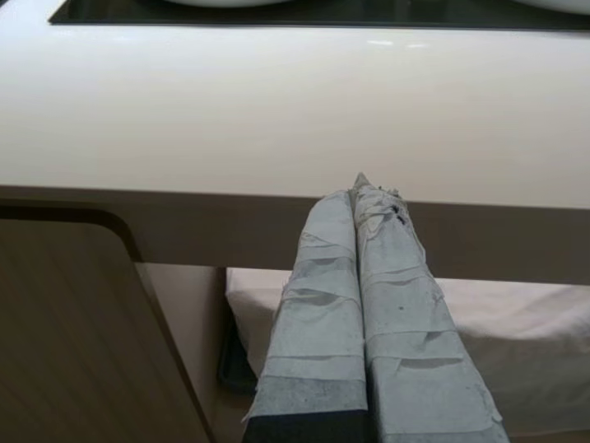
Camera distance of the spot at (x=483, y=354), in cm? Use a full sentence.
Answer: The depth of the spot at (x=483, y=354) is 66.0 centimetres.
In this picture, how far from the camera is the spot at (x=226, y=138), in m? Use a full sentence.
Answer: The spot at (x=226, y=138) has a depth from the camera of 0.440 metres.
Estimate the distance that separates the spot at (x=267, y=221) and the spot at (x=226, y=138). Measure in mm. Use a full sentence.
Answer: The 3D distance between the spot at (x=267, y=221) and the spot at (x=226, y=138) comes to 85 millimetres.
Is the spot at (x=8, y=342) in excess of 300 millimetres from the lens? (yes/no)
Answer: Yes.
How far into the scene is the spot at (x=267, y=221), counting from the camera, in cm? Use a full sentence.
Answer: The range from the camera to the spot at (x=267, y=221) is 40.5 centimetres.
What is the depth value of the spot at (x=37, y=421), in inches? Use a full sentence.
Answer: Measured from the camera, the spot at (x=37, y=421) is 30.3 inches away.
